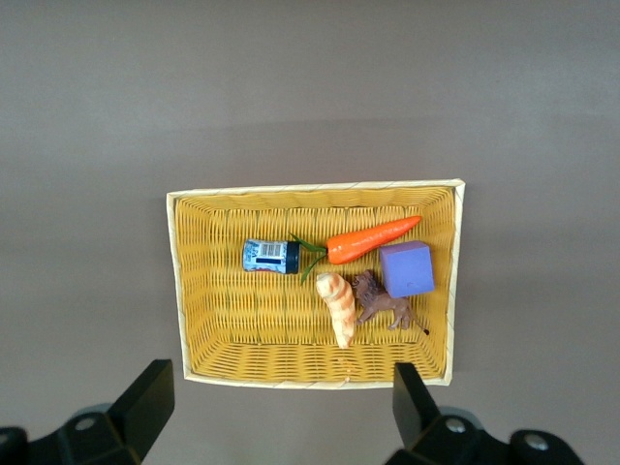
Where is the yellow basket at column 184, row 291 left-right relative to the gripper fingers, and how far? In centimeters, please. left 16.7
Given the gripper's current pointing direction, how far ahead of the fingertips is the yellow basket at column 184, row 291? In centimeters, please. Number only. 36.3
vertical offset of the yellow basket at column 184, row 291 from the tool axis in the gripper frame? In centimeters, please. down 6.3
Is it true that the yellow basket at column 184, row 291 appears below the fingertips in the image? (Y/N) N.
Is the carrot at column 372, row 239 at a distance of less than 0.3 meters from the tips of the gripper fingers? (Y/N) N.
